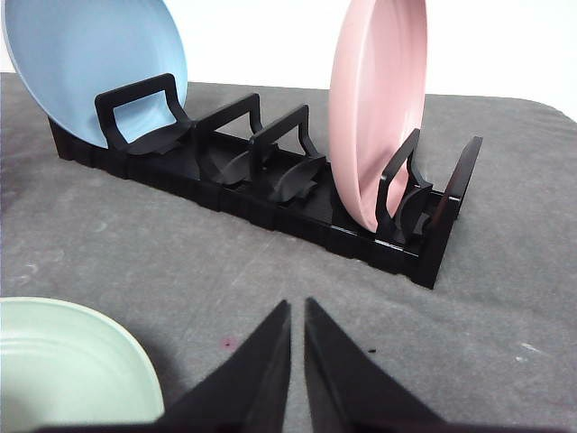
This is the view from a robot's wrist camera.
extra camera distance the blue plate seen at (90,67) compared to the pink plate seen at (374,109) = 2.2 inches.
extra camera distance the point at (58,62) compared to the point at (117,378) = 6.8 inches.
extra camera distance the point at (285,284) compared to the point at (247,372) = 8.6 inches.
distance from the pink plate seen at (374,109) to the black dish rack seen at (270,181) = 4.6 inches.
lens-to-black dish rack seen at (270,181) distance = 15.4 inches.
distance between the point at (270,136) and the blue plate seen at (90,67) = 8.6 inches.
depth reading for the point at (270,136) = 13.7 inches.
